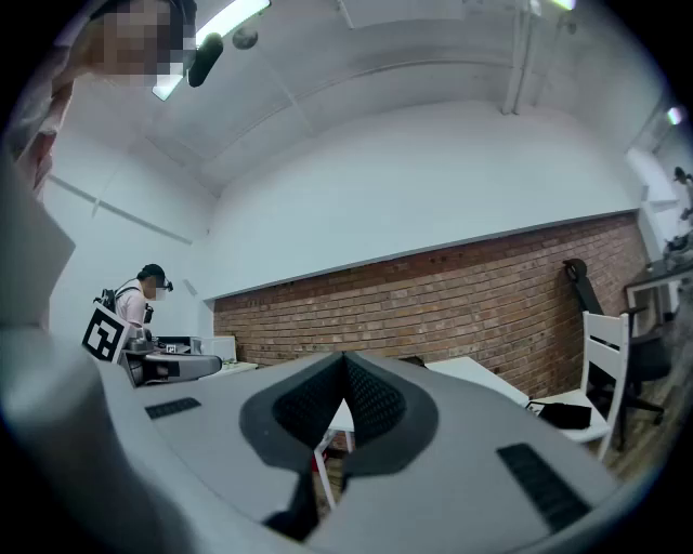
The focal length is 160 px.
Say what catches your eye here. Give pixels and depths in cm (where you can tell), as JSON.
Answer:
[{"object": "white chair", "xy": [601, 352]}, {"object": "white table", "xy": [482, 374], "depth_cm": 51.7}, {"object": "person", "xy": [140, 298]}, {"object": "red-brown brick wall", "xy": [465, 298], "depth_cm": 87.1}]

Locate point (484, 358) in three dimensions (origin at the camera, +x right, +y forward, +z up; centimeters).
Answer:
(81.6, 73.6, -50.7)

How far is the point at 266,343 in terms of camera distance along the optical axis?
1.264 meters

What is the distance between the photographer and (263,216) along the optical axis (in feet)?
4.792

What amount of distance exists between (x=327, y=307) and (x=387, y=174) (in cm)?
109.5

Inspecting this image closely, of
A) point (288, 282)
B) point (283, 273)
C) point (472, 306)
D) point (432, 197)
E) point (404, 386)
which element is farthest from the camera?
point (288, 282)

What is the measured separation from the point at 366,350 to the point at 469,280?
79.2 cm

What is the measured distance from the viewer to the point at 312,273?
111.5 centimetres

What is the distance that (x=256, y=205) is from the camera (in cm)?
157.0

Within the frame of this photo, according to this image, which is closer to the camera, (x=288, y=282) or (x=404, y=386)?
(x=404, y=386)

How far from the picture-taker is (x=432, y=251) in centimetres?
100.8

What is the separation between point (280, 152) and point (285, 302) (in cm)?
190.2

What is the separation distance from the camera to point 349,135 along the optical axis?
54.46 inches

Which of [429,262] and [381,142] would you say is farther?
[381,142]

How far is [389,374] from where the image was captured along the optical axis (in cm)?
7.7

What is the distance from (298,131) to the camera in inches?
60.73

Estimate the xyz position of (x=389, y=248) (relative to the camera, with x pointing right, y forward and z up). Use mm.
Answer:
(253, 967, 156)

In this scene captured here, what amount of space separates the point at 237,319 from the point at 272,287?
1.887ft
